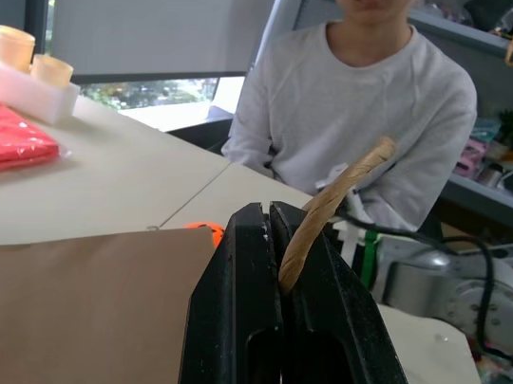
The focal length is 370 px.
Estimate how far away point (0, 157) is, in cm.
44.1
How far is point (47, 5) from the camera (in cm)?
88.0
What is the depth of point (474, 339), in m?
0.311
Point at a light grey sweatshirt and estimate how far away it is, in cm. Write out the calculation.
Location: (313, 111)
Edge pixels: (256, 66), (460, 153)
Size in pixels = sqrt((460 - 256)^2 + (153 - 66)^2) = 222 px
True size: about 47.2 cm
Distance from the camera = focal length * true size / size in pixels = 370 * 47.2 / 222 = 78.7 cm
